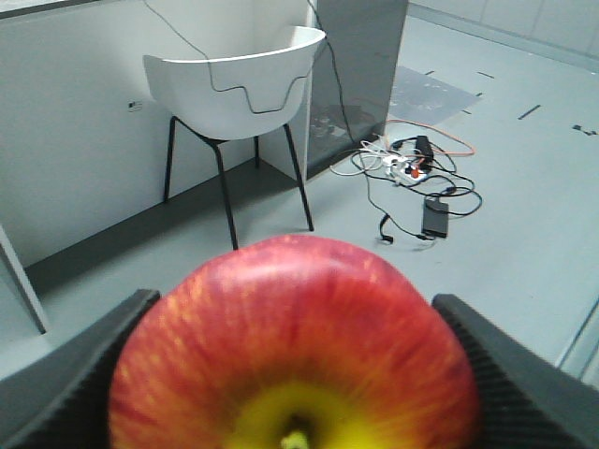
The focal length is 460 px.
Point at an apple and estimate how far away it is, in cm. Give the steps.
Location: (296, 341)
Endpoints: (126, 342), (458, 342)
Apparent span = 458 - 126 = 332 px
Actual span ≈ 6.7 cm
Depth = focal length × actual span / apparent span = 460 × 6.7 / 332 = 9.3 cm
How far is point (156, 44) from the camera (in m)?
1.581
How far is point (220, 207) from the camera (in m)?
1.968
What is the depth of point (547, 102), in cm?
283.1
